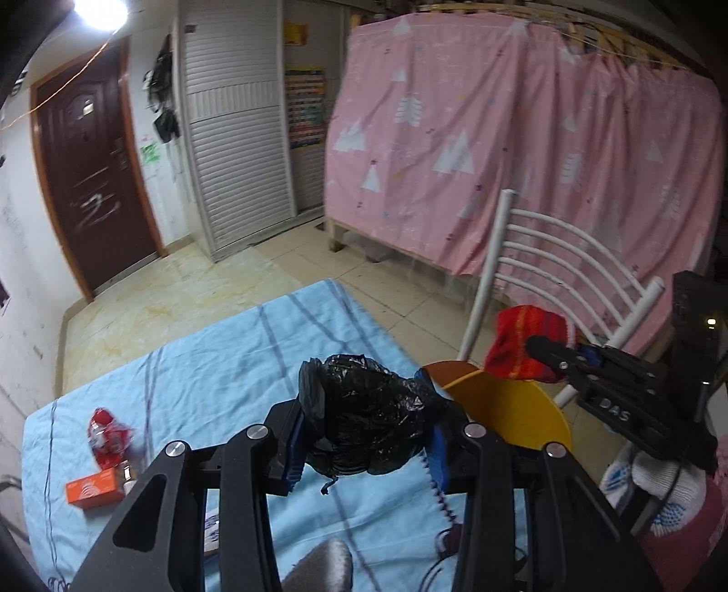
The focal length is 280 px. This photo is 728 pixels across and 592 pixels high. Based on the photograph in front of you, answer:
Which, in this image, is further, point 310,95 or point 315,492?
point 310,95

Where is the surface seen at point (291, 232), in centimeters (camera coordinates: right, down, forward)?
(-59.2, -62.8, 212.9)

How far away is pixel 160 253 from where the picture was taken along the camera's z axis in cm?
190.9

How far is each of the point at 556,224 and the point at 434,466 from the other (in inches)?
20.25

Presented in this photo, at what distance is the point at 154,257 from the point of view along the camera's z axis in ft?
6.23

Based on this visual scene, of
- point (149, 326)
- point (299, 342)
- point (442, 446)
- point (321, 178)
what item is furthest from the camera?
point (321, 178)

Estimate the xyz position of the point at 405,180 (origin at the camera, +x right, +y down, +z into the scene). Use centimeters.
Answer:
(19.3, -63.7, 126.0)

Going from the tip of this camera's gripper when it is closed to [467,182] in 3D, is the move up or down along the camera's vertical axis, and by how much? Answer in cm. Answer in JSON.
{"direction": "up", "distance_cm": 59.3}

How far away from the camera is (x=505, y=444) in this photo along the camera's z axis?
0.07 metres

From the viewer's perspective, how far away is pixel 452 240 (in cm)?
120.5

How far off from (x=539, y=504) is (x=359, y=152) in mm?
1568

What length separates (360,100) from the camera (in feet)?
3.94

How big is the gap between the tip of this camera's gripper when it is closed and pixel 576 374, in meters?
0.13

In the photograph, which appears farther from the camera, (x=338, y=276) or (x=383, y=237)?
(x=338, y=276)

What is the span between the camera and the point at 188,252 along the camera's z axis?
6.422 feet

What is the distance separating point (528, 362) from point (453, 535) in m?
0.14

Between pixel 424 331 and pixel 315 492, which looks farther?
pixel 424 331

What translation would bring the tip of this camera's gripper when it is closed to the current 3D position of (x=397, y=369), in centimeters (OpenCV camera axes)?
(3.2, 2.3, 14.0)

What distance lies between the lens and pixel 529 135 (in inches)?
33.25

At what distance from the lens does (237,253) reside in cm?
190.4

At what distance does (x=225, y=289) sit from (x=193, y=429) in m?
1.56

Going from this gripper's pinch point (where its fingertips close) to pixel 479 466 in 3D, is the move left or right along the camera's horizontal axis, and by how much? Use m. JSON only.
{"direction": "right", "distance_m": 0.031}

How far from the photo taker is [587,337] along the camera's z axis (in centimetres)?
40.3

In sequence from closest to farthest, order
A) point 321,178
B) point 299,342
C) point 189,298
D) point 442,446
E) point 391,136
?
point 442,446
point 299,342
point 391,136
point 189,298
point 321,178

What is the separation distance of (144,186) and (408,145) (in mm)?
1987

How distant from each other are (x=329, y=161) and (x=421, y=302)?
982 millimetres

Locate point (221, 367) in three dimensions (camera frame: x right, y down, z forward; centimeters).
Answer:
(-15.3, 6.1, 26.4)
